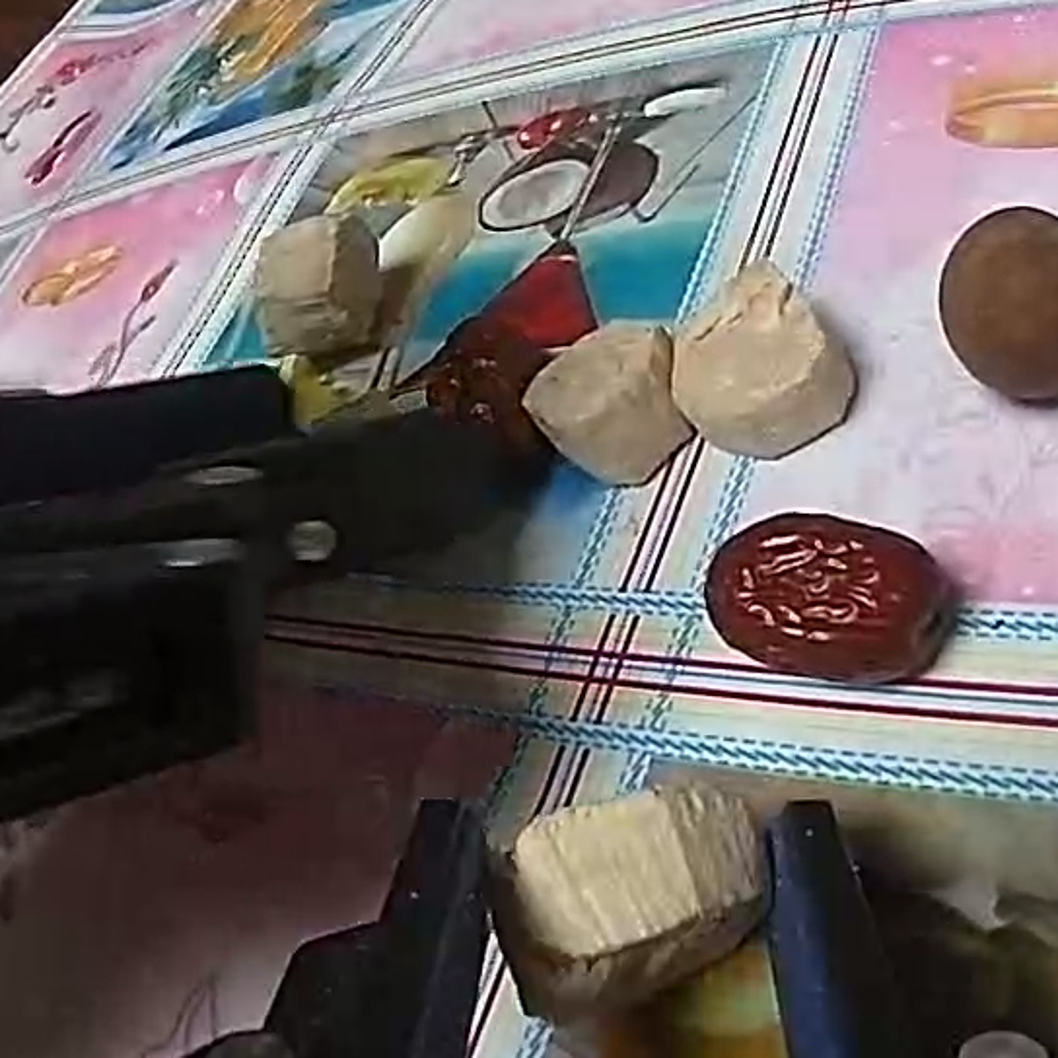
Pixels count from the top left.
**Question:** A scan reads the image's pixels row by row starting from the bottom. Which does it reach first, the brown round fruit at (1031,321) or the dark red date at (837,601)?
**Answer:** The dark red date

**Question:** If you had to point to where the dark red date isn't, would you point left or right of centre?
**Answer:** Left

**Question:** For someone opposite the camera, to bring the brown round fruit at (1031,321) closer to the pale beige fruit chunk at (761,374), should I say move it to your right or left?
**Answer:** Right

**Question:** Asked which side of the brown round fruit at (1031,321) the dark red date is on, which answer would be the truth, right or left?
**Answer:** Left

